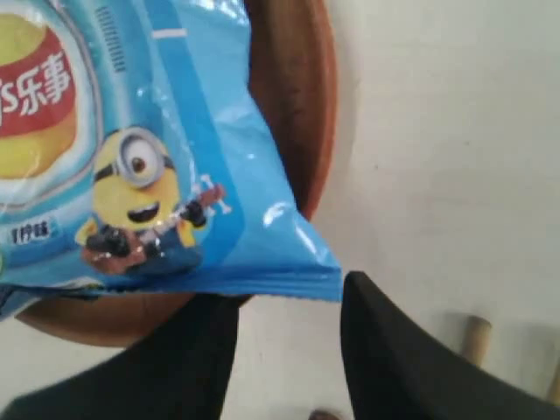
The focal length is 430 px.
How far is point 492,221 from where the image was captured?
0.440 ft

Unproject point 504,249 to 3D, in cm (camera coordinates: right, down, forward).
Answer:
(7.0, 1.8, 13.5)

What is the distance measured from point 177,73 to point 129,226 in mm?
36

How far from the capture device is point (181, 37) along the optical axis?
96 millimetres

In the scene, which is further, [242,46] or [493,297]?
[493,297]

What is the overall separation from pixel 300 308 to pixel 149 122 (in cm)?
8.4

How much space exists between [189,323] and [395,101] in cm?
9.1

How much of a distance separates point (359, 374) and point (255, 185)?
1.91 inches

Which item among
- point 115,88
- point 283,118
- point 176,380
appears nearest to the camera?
point 176,380

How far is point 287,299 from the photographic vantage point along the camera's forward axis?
0.486 ft

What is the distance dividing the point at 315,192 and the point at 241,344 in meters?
0.06

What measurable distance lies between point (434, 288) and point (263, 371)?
6.5 centimetres

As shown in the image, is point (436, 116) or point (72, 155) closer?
point (72, 155)

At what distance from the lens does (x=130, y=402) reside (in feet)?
0.18

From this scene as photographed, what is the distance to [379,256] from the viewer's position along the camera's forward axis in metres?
0.14

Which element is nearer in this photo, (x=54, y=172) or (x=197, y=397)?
(x=197, y=397)

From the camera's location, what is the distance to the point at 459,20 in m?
0.13

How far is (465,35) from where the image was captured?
0.13 m

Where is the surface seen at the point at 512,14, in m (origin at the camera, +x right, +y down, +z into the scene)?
(0.068, -0.052, 0.127)

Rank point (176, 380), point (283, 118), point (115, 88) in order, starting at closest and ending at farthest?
1. point (176, 380)
2. point (115, 88)
3. point (283, 118)

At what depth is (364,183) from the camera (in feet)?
0.46

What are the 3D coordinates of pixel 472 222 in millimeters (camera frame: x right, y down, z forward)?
(60, 10, 135)

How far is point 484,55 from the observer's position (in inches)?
5.10
